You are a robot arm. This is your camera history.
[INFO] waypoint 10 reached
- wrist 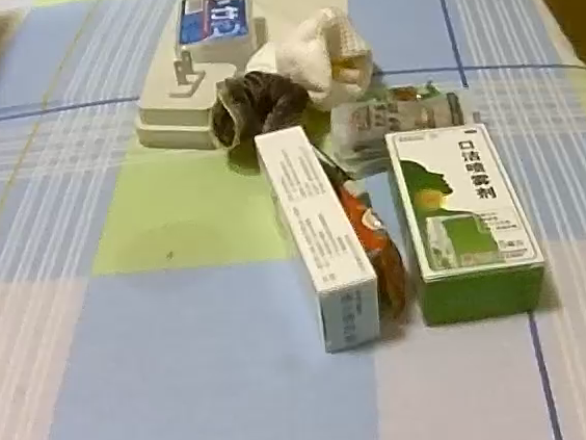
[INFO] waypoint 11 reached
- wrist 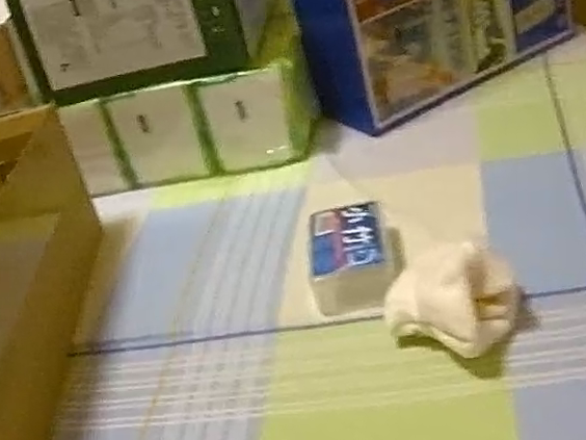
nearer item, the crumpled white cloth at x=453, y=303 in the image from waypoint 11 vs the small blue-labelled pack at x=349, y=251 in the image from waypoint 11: the crumpled white cloth
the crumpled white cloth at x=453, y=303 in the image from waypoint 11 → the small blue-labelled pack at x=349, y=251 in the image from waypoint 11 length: 10.6cm
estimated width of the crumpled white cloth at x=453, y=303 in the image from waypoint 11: 8.0cm
